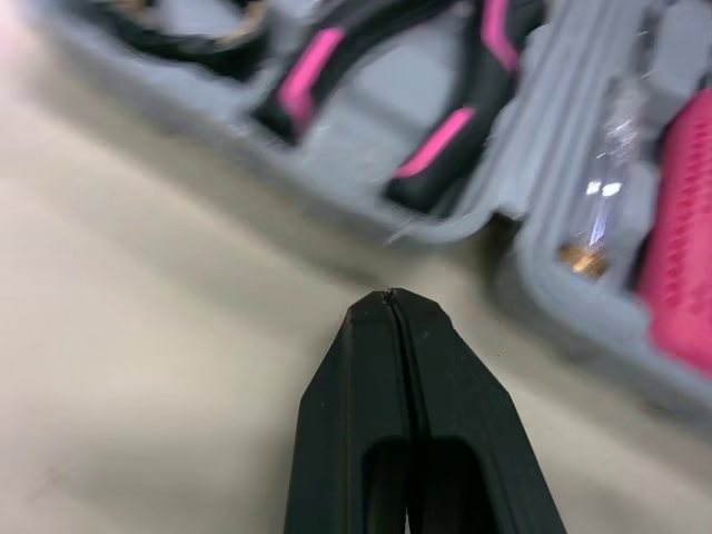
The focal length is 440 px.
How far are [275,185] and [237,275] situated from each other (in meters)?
0.022

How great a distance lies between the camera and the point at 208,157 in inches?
4.28

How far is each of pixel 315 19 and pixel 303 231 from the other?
0.058 metres

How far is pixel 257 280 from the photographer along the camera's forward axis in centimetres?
10.0

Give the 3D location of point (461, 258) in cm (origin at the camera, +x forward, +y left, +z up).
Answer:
(10.8, -2.7, 0.1)

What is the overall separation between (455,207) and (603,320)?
0.041m

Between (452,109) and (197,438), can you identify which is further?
(452,109)

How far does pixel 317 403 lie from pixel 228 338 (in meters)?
0.037

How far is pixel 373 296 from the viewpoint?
0.299 feet

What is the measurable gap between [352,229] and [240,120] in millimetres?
36

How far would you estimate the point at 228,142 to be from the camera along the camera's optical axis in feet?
0.324

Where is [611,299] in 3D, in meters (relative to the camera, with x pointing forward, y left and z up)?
(0.095, -0.058, -0.008)

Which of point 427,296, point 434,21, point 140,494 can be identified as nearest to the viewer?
point 140,494

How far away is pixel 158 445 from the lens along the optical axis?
0.083 metres

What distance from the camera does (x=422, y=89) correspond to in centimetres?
11.6

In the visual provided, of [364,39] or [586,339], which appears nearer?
[586,339]

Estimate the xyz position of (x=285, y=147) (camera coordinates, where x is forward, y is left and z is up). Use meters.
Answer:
(0.101, 0.015, 0.027)

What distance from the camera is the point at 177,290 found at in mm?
96

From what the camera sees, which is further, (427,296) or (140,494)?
(427,296)

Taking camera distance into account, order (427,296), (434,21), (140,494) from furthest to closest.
(434,21)
(427,296)
(140,494)

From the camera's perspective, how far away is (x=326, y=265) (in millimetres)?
104

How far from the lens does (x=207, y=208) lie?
0.105 meters

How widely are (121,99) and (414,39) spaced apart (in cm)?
8.0
